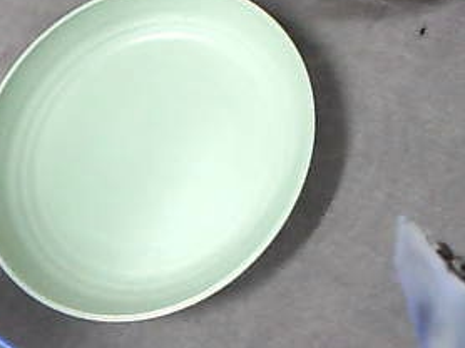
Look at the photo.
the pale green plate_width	19.6 cm.
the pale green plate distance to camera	42.6 cm.
